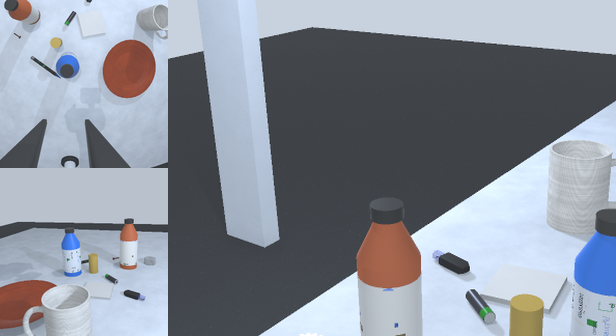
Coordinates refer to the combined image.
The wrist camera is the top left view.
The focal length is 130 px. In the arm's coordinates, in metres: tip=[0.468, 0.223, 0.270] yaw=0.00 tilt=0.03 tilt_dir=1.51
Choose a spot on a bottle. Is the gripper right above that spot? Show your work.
Bottle: at (67, 67)
Spot straight below the gripper: (69, 72)
Gap right in the image ≈ -0.004 m
Gap up in the image ≈ 0.011 m
Image right, in the arm's axes = (cos(yaw), sin(yaw)) = (cos(0.00), sin(0.00)) = (1.000, 0.000)
Image up, in the arm's axes = (-sin(yaw), cos(yaw)) = (0.000, 1.000)
Move = gap right × image right + gap up × image up = -0.004 × (1.000, 0.000) + 0.011 × (0.000, 1.000) = (-0.004, 0.011) m
New position = tip + move = (0.468, 0.223) + (-0.004, 0.011) = (0.464, 0.234) m
Length of the move = √((-0.004)² + 0.011²) = 0.012 m
Lined up (within 0.02 m)? 0.012 < 0.02, so yes
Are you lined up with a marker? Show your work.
Marker: at (44, 66)
Spot straight below the gripper: (69, 72)
Gap right in the image ≈ -0.084 m
Gap up in the image ≈ -0.014 m (measured parallel to the ground, though from here the point appears above the landing spot)
Image right, in the arm's axes = (cos(yaw), sin(yaw)) = (cos(0.00), sin(0.00)) = (1.000, 0.000)
Image up, in the arm's axes = (-sin(yaw), cos(yaw)) = (0.000, 1.000)
Move = gap right × image right + gap up × image up = -0.084 × (1.000, 0.000) + (-0.014) × (0.000, 1.000) = (-0.084, -0.014) m
New position = tip + move = (0.468, 0.223) + (-0.084, -0.014) = (0.384, 0.209) m
Length of the move = √((-0.084)² + (-0.014)²) = 0.085 m
Lined up (within 0.02 m)? 0.085 ≥ 0.02, so no
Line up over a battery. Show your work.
Battery: at (70, 18)
Spot straight below the gripper: (69, 72)
Gap right in the image ≈ 0.003 m
Gap up in the image ≈ 0.144 m
Image right, in the arm's axes = (cos(yaw), sin(yaw)) = (cos(0.00), sin(0.00)) = (1.000, 0.000)
Image up, in the arm's axes = (-sin(yaw), cos(yaw)) = (0.000, 1.000)
Move = gap right × image right + gap up × image up = 0.003 × (1.000, 0.000) + 0.144 × (0.000, 1.000) = (0.003, 0.144) m
New position = tip + move = (0.468, 0.223) + (0.003, 0.144) = (0.471, 0.367) m
Length of the move = √(0.003² + 0.144²) = 0.144 m
Lined up already (within 0.02 m)? 0.144 ≥ 0.02, so no
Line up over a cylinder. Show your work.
Cylinder: at (56, 42)
Spot straight below the gripper: (69, 72)
Gap right in the image ≈ -0.037 m
Gap up in the image ≈ 0.065 m
Image right, in the arm's axes = (cos(yaw), sin(yaw)) = (cos(0.00), sin(0.00)) = (1.000, 0.000)
Image up, in the arm's axes = (-sin(yaw), cos(yaw)) = (0.000, 1.000)
Move = gap right × image right + gap up × image up = -0.037 × (1.000, 0.000) + 0.065 × (0.000, 1.000) = (-0.037, 0.065) m
New position = tip + move = (0.468, 0.223) + (-0.037, 0.065) = (0.431, 0.288) m
Length of the move = √((-0.037)² + 0.065²) = 0.075 m
Lined up already (within 0.02 m)? 0.075 ≥ 0.02, so no
